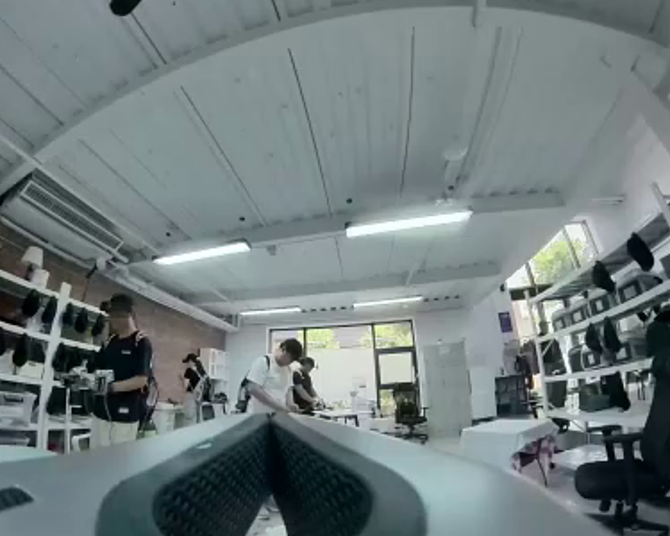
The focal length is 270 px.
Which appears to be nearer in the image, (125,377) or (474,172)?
(125,377)

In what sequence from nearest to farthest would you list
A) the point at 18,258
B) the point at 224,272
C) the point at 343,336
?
the point at 18,258
the point at 224,272
the point at 343,336

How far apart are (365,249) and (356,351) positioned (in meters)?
2.918

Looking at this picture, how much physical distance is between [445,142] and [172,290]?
4946mm

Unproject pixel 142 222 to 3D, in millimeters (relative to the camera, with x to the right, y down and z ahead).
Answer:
(-2229, -571, 2649)

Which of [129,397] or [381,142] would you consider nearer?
[129,397]

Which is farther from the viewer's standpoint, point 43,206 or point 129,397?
point 43,206

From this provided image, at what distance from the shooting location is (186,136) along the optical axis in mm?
1792

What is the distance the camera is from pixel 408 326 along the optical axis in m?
6.002

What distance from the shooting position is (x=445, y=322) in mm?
5817

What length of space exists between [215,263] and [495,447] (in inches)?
157.23

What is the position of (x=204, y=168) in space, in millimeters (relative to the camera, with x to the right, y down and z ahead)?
(-1110, -894, 2126)

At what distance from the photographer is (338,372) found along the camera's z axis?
18.754 feet

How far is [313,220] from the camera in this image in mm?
2986

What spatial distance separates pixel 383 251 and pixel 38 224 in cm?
431.1

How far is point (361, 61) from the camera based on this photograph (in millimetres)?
1509

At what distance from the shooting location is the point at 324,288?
471.5 centimetres

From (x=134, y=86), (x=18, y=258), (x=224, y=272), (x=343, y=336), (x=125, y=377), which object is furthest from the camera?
(x=343, y=336)

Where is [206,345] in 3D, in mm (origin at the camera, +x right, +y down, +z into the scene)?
(-2779, 1729, 5354)

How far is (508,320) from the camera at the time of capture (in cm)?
567.3

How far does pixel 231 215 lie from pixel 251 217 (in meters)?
0.219

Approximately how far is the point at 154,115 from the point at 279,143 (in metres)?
0.984

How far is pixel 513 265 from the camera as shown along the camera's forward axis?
431.2cm
